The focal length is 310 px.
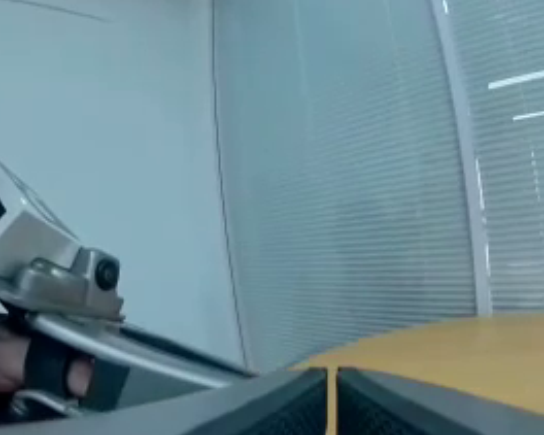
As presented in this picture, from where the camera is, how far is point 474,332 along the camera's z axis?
0.596 m

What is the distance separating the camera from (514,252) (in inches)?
25.70

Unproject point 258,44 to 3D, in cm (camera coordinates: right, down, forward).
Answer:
(-7.4, -71.7, 120.5)

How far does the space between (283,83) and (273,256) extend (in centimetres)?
67.0

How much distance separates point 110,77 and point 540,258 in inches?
66.89

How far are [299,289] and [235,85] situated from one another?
0.896 meters

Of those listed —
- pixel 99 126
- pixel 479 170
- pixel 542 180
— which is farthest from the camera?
pixel 99 126

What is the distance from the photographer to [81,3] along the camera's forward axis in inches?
46.44

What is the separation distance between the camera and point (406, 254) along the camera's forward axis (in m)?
0.865

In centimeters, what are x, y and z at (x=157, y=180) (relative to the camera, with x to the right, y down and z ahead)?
(-50.2, -15.9, 135.5)

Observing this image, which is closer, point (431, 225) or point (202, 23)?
point (431, 225)

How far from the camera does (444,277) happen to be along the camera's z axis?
792 mm

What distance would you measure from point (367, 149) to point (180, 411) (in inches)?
37.28

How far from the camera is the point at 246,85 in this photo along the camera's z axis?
126.2 centimetres

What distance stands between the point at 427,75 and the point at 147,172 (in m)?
1.150

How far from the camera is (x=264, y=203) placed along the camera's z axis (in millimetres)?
1233

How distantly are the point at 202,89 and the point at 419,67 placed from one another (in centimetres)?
100.5

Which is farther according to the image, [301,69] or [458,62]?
[301,69]

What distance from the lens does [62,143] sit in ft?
3.698

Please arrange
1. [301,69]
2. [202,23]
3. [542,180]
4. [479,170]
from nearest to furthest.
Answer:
[542,180] < [479,170] < [301,69] < [202,23]

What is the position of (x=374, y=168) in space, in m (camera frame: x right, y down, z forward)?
(0.313, -0.154, 0.917)

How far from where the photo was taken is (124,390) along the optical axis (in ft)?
0.391

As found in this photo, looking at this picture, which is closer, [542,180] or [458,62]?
[542,180]
